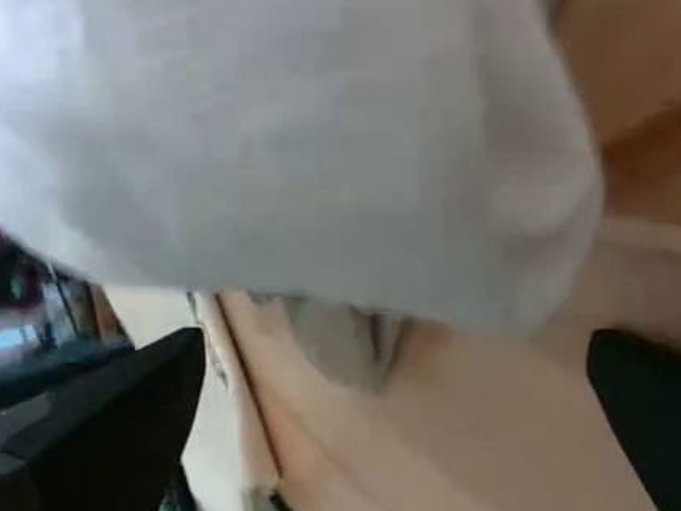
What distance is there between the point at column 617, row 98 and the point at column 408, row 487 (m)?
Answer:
The point at column 617, row 98 and the point at column 408, row 487 are 0.152 m apart.
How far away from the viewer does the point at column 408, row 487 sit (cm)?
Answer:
The range from the camera to the point at column 408, row 487 is 19.0 cm.
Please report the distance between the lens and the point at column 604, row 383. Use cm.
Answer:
Seen from the camera, the point at column 604, row 383 lies at a depth of 10.0 cm.
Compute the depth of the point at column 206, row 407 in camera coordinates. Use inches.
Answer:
From the lens, the point at column 206, row 407 is about 15.3 in away.
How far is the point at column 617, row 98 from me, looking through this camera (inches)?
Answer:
The camera is separated from the point at column 617, row 98 by 3.8 in.
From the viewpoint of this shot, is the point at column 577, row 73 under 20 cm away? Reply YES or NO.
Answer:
YES
